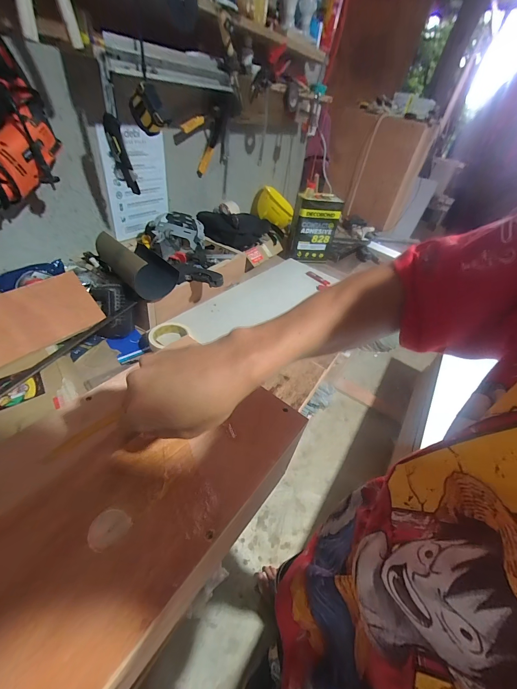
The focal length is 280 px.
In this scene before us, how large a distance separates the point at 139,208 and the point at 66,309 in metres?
0.482

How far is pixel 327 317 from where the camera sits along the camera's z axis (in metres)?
0.283

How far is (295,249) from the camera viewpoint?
3.923ft

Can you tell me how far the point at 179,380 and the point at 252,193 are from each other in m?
1.398

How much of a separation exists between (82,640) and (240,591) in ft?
3.383

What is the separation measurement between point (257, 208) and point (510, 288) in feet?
4.190

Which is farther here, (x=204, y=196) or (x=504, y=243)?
(x=204, y=196)

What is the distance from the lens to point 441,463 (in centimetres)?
23.9

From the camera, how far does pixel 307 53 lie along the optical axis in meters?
1.203

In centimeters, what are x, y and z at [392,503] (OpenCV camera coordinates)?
(12.8, 15.2, 27.1)

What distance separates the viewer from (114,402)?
15.02 inches

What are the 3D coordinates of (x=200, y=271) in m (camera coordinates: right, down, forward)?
(-0.159, -0.198, 0.776)

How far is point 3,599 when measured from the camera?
0.756 feet

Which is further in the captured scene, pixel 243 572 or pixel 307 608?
pixel 243 572

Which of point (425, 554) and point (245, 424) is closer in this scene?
point (425, 554)

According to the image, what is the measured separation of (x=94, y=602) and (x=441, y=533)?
28.4 centimetres

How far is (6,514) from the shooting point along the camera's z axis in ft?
0.899

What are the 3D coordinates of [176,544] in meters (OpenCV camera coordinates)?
(-0.079, 0.193, 0.274)

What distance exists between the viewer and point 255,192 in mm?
1419

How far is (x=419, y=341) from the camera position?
0.996 ft

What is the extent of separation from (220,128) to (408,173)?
114.6 cm

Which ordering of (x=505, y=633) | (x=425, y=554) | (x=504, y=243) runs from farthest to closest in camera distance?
(x=504, y=243)
(x=425, y=554)
(x=505, y=633)

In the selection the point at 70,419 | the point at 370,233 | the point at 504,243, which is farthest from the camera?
the point at 370,233
